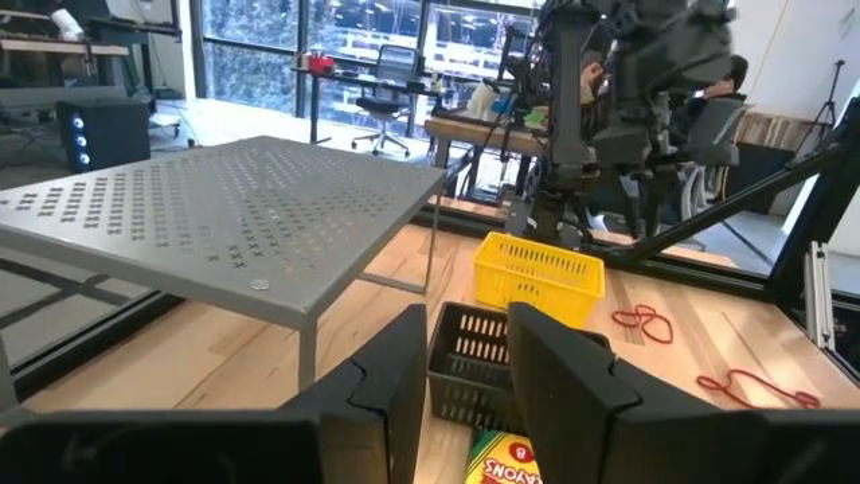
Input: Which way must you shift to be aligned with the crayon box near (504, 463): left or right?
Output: Right
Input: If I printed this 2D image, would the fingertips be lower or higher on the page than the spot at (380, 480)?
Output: Higher
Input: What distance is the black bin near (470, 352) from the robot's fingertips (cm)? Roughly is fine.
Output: Roughly 33 cm
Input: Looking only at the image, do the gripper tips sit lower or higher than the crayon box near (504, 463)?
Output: Higher
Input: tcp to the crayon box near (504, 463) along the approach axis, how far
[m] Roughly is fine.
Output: Roughly 0.14 m
